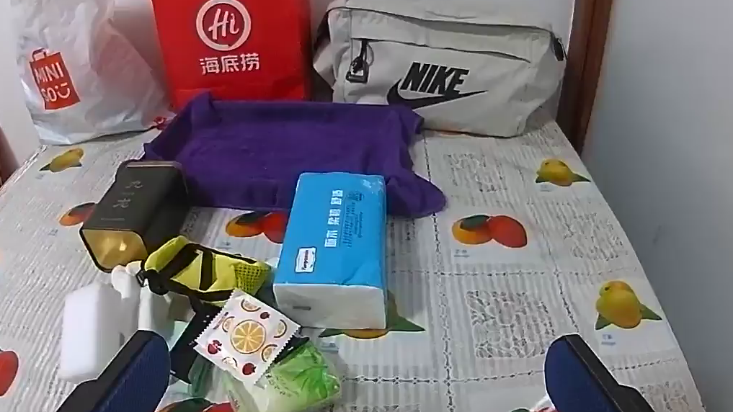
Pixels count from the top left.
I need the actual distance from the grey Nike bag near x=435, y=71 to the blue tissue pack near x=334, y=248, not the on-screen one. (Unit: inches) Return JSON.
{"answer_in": 13.7}

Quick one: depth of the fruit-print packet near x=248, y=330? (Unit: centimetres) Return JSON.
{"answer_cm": 32.6}

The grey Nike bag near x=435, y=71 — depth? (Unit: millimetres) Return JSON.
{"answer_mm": 597}

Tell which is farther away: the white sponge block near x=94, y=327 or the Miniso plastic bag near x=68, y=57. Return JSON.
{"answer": "Miniso plastic bag"}

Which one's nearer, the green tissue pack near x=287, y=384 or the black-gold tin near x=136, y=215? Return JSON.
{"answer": "green tissue pack"}

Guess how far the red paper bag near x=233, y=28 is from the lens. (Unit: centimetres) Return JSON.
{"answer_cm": 60.3}

